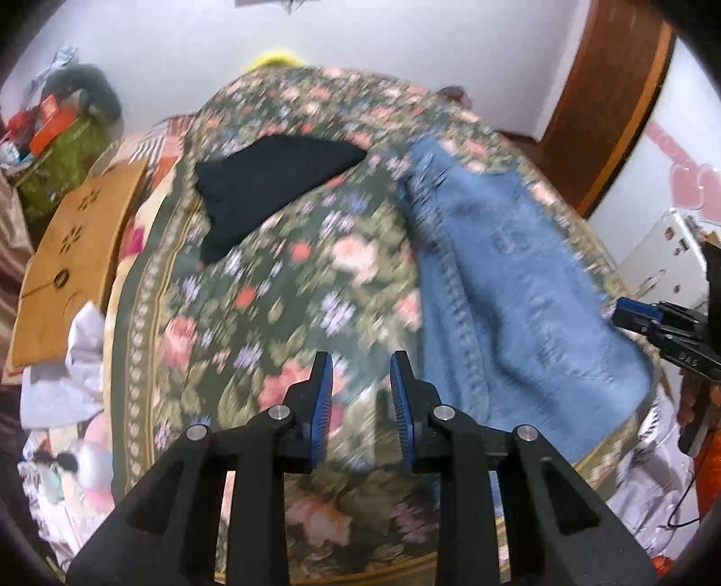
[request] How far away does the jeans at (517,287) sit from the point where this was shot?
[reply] 16.5 cm
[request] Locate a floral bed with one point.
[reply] (279,292)
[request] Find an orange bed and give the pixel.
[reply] I can't answer that: there isn't an orange bed in the photo.
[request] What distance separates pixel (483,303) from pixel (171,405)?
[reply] 25.6 cm
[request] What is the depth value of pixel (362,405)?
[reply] 15.2 cm
